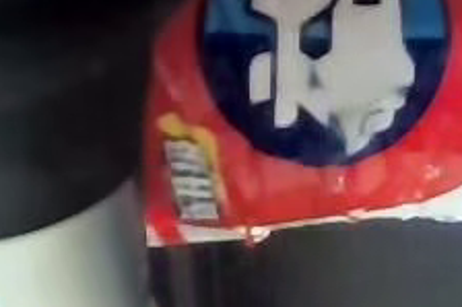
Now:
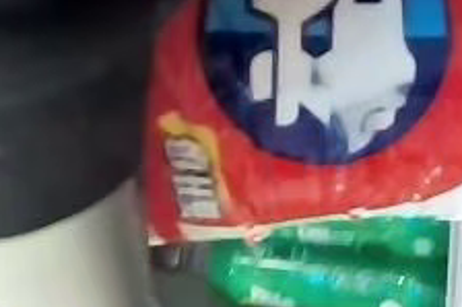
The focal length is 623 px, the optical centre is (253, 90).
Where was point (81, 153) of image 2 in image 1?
on the gripper
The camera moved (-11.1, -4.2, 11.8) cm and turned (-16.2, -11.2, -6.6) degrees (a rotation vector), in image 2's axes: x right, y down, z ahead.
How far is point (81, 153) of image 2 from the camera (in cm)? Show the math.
Match in image 1: it moves with the camera, so can't triangulate
Estimated depth ≈ 6.7 cm
